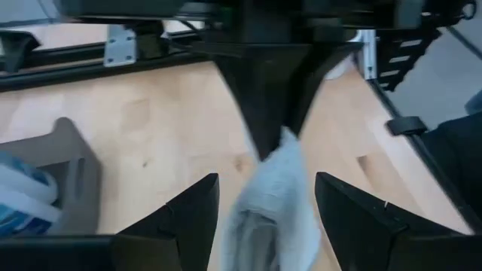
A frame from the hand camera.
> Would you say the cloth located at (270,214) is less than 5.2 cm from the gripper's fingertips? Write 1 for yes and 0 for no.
1
